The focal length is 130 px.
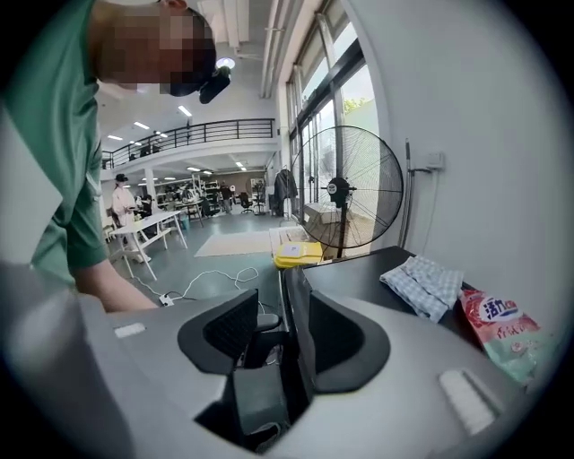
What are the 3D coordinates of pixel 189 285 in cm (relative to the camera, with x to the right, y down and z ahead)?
(-113.8, 74.3, 136.0)

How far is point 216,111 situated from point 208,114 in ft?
1.05

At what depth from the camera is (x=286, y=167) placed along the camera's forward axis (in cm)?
378.8

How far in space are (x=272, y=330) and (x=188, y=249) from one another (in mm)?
2721

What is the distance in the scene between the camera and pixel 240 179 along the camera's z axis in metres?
5.75

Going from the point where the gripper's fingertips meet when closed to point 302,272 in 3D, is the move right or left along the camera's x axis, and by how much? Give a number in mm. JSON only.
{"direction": "right", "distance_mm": 59}

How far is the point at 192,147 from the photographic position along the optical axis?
12.855 ft

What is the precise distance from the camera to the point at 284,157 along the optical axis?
3789mm

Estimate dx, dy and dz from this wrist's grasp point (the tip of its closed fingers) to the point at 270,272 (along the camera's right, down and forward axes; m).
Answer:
(-0.167, 0.552, 1.539)

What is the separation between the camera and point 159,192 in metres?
4.31

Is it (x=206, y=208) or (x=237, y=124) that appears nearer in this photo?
(x=237, y=124)

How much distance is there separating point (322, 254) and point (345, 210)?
0.35 m

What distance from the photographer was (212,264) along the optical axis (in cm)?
183.0

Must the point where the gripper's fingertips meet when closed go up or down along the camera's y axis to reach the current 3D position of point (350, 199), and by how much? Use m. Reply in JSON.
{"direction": "up", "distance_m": 0.215}

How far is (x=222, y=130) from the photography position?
4.03 metres

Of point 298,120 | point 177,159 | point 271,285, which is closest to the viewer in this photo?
point 271,285

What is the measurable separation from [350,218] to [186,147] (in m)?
5.65

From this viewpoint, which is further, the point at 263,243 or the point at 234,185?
the point at 234,185

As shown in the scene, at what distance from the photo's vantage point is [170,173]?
4996 mm

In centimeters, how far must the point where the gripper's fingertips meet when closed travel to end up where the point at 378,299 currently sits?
27.4

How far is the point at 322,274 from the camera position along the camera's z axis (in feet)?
1.16

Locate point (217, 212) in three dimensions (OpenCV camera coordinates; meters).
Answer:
(-2.786, -0.464, 5.332)

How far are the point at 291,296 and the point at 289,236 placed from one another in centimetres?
131.6

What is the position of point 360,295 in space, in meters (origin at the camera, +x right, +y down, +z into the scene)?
(0.173, 0.162, 0.262)

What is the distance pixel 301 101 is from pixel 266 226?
2972mm

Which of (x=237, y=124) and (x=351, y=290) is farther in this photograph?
(x=237, y=124)

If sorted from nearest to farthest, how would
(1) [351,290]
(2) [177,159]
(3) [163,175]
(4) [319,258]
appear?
(1) [351,290] < (4) [319,258] < (2) [177,159] < (3) [163,175]
